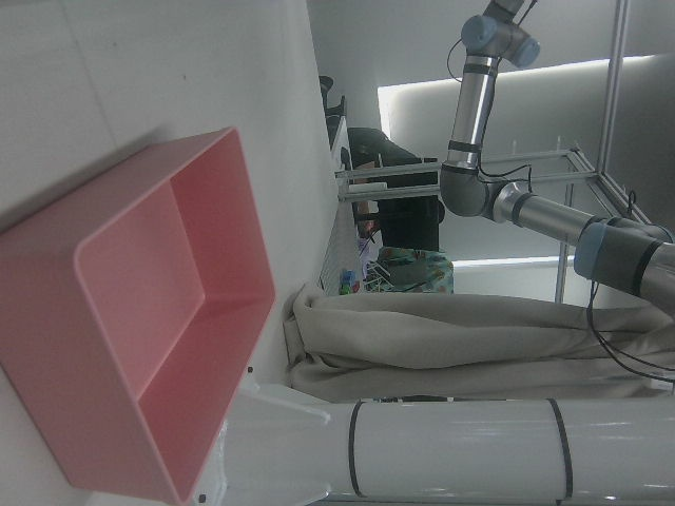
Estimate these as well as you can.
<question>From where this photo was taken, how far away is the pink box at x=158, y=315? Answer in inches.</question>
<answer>Approximately 21.8 in</answer>
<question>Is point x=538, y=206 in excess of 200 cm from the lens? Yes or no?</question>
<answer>No</answer>
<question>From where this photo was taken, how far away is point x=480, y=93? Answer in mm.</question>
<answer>Approximately 1188 mm</answer>
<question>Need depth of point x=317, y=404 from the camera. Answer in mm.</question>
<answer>Approximately 724 mm</answer>
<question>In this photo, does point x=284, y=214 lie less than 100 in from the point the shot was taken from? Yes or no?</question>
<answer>Yes</answer>
